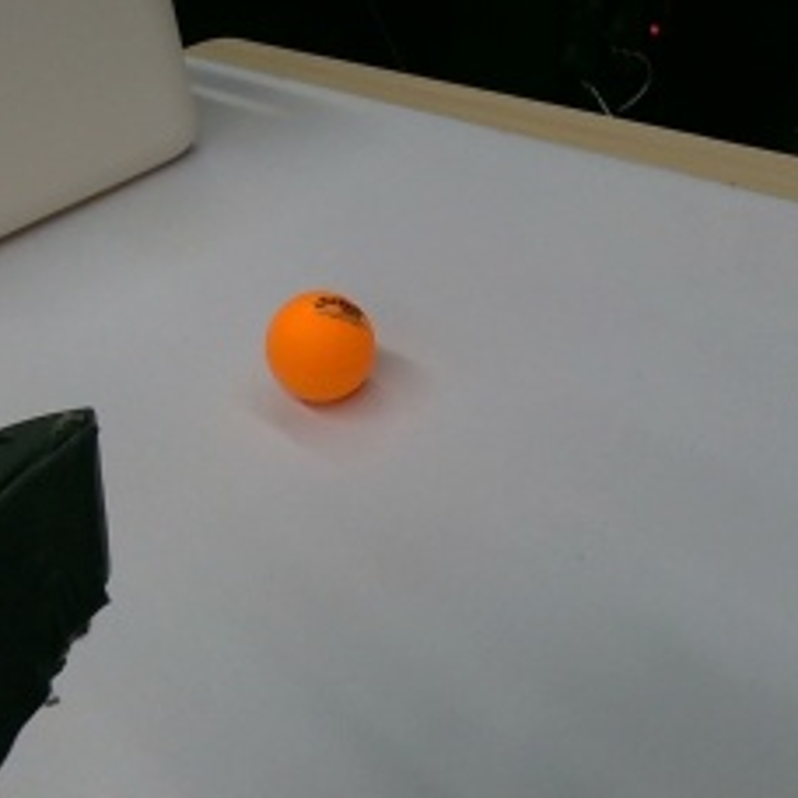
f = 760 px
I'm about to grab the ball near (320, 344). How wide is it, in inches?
about 1.5 inches
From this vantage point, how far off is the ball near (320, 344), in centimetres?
about 26.1 centimetres
